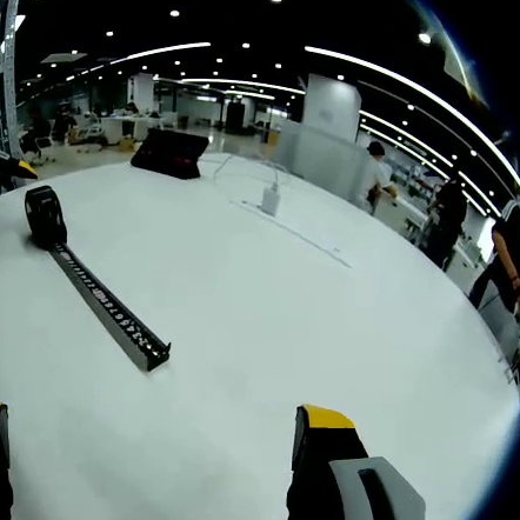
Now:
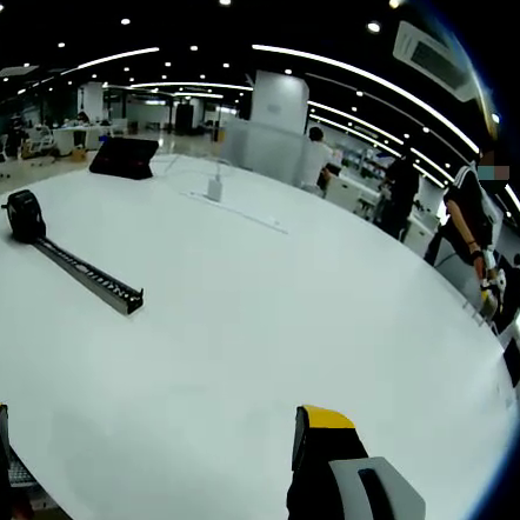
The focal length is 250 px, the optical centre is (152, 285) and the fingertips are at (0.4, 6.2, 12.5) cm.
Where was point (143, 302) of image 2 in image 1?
[169, 357]
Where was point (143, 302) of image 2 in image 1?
[169, 357]
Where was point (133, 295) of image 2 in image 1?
[157, 348]
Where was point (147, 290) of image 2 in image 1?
[175, 340]
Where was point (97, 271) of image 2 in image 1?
[117, 302]
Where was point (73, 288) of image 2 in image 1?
[85, 313]
